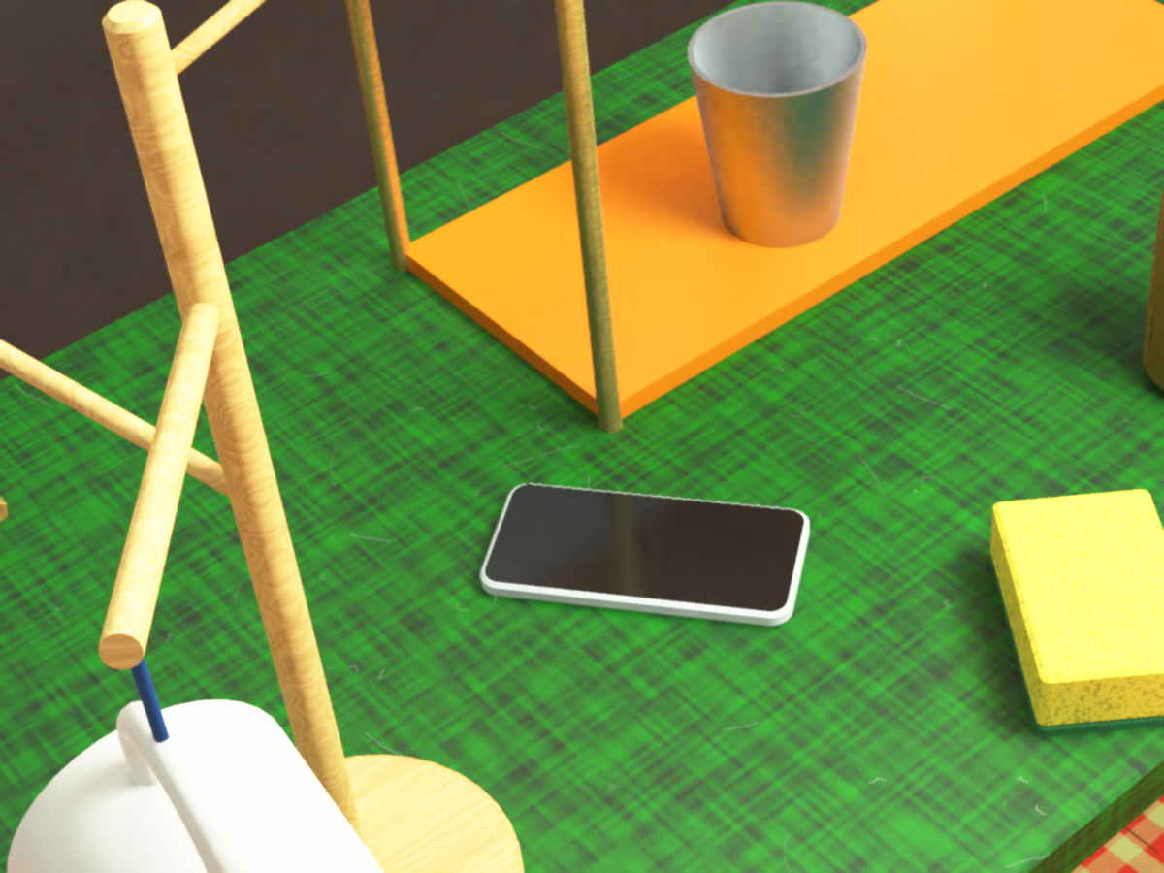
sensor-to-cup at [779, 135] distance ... 104.0 centimetres.
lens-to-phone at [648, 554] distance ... 94.4 centimetres.
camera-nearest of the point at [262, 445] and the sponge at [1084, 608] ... The point at [262, 445].
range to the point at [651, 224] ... 112.4 centimetres.
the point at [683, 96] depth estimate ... 123.5 centimetres.
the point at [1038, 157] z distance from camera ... 114.1 centimetres.
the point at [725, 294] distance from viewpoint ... 107.4 centimetres.
